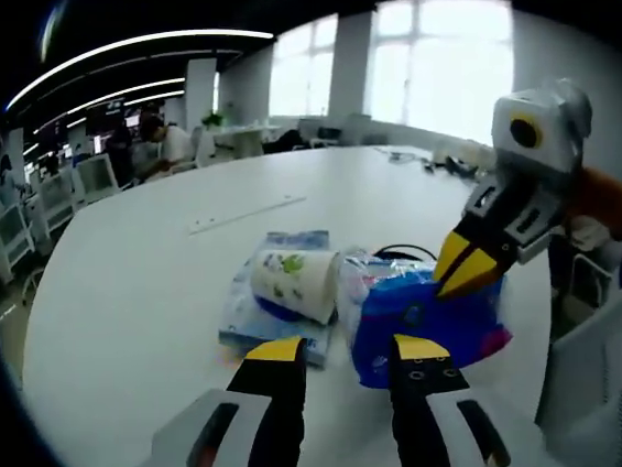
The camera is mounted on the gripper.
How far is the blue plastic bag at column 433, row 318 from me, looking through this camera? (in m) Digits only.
0.136
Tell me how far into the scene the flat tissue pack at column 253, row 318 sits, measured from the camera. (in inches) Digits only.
9.2
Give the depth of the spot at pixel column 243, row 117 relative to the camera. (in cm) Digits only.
494.3
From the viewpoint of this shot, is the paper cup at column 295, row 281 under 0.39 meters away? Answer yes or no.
yes
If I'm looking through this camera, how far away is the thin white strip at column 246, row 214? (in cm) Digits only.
48.6
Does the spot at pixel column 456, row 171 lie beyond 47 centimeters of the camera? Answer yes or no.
yes
